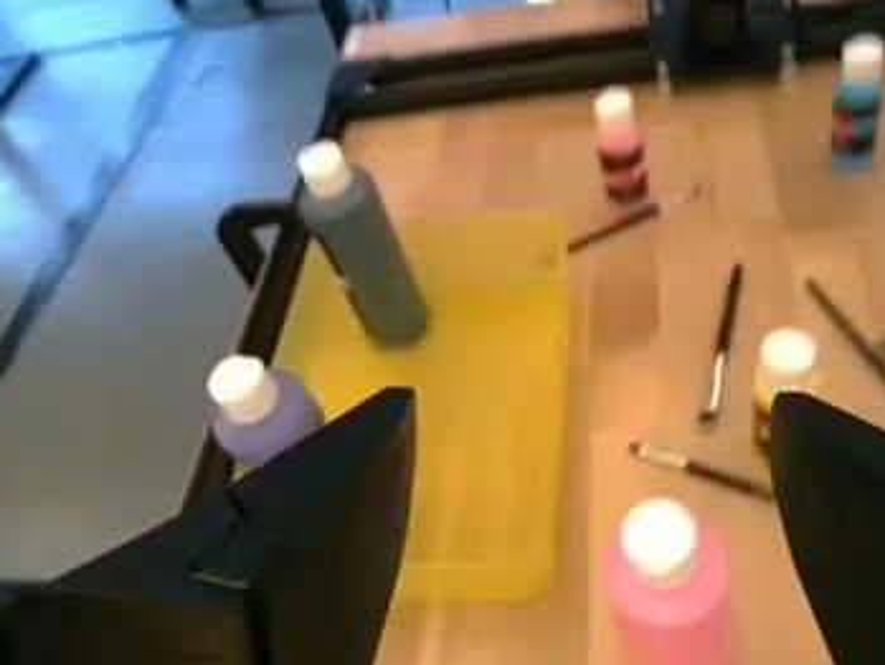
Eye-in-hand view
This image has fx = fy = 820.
Quick one: fingertip distance to the grey bottle at <341, 201> in cm? No need to be exact. Digits only.
41
how far left-right is the purple bottle at <267, 417> relative to the hand
Answer in cm. No need to be exact. Digits only. Positive means right.
-13
What's the range from the camera to the purple bottle at <267, 417> in cm? No need to be exact. Digits only.
40
